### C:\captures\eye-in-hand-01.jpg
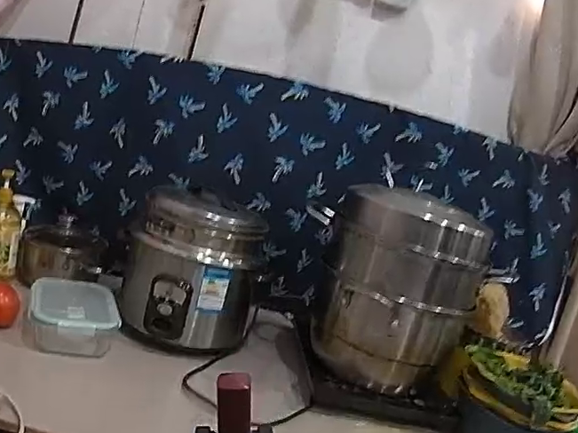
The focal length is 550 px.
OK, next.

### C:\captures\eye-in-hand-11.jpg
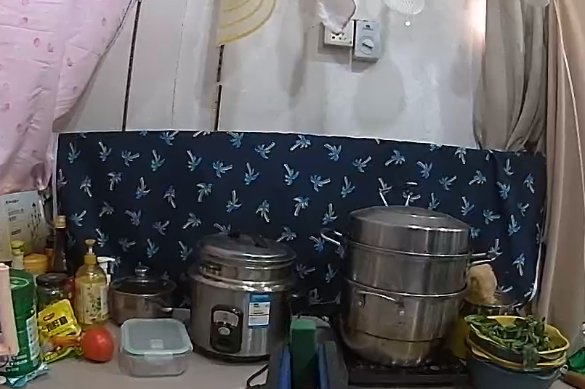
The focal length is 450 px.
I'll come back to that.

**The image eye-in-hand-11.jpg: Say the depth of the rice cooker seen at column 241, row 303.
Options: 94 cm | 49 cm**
94 cm

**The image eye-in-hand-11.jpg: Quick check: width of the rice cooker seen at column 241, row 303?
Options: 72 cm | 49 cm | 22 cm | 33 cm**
22 cm

